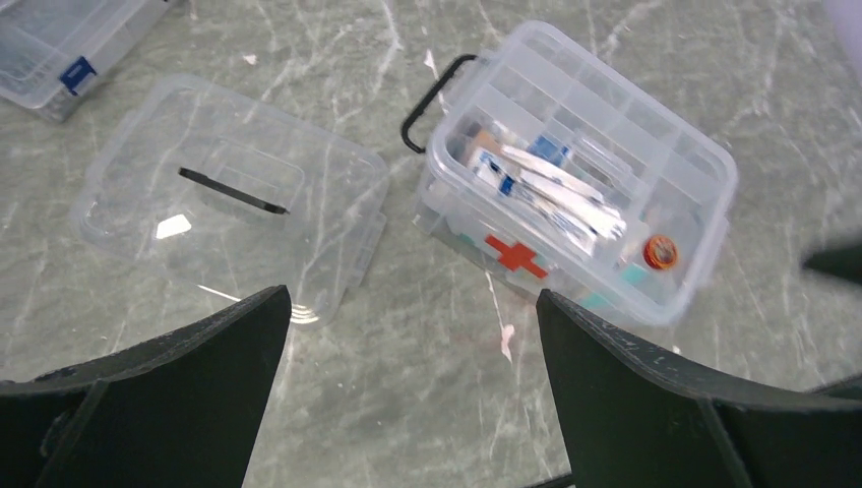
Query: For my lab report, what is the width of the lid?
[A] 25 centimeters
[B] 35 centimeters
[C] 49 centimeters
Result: [A] 25 centimeters
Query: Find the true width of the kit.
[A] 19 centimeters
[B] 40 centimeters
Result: [A] 19 centimeters
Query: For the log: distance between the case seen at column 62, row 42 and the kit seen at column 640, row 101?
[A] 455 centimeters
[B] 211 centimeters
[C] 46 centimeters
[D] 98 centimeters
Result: [C] 46 centimeters
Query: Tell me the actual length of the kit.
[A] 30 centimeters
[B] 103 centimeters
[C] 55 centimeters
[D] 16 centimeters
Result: [A] 30 centimeters
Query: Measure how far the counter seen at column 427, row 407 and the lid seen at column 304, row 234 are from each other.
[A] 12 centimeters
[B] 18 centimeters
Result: [B] 18 centimeters
